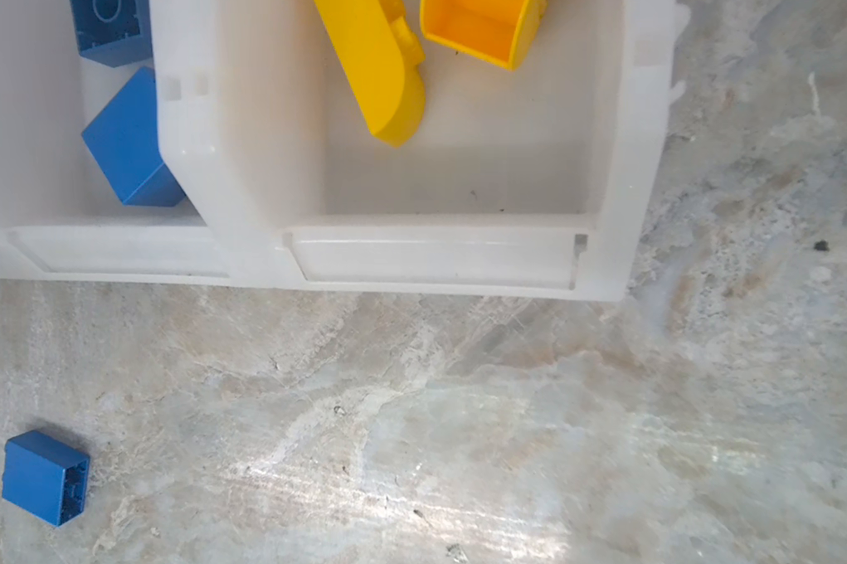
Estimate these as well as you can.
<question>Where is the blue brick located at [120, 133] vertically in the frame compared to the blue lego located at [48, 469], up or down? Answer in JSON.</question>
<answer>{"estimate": "up"}</answer>
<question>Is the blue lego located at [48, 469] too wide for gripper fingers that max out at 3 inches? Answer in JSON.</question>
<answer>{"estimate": false}</answer>
